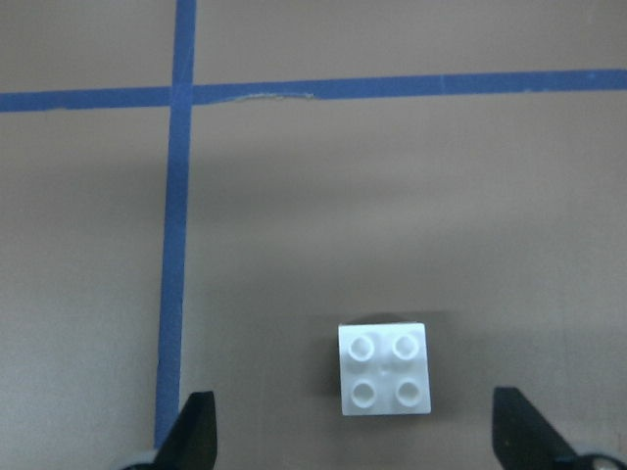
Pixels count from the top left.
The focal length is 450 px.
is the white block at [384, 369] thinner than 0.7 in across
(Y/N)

N

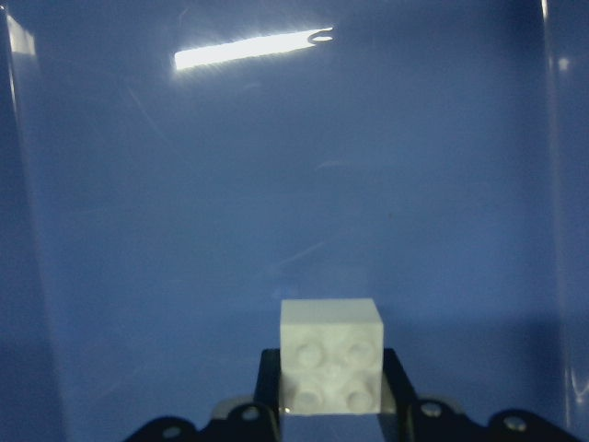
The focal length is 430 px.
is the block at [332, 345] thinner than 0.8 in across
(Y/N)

N

